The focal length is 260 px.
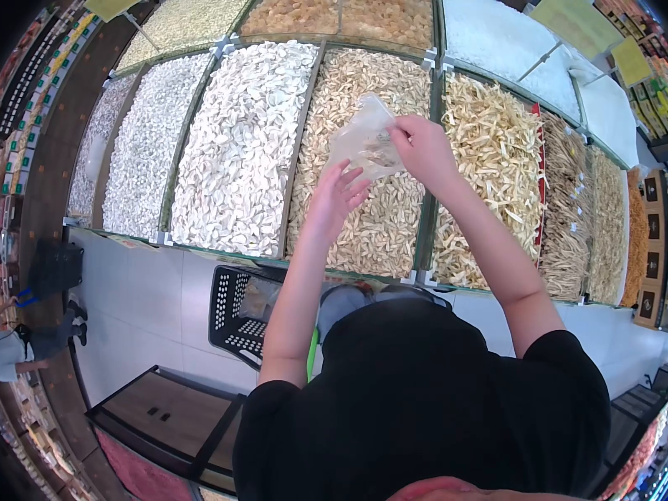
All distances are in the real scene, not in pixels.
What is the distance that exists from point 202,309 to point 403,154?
1589 mm

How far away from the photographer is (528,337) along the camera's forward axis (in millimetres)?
275

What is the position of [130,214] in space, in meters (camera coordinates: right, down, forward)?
(-0.697, -0.129, 0.672)

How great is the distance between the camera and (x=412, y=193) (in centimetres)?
66.3

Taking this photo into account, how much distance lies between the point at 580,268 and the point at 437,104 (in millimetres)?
819

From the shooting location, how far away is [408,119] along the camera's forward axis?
32.6 centimetres

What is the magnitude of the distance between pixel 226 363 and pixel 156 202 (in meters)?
1.122

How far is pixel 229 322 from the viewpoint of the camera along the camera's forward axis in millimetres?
1148

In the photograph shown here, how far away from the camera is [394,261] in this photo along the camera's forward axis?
0.683 meters

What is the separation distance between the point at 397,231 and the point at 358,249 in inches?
4.60

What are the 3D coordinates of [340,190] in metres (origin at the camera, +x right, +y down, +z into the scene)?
(0.013, -0.117, 0.491)

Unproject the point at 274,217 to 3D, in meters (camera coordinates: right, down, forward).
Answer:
(-0.152, -0.085, 0.649)

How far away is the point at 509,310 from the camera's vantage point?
0.341 m

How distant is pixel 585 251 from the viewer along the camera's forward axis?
632 mm

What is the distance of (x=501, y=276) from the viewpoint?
329mm

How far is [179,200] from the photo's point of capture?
65.7 centimetres
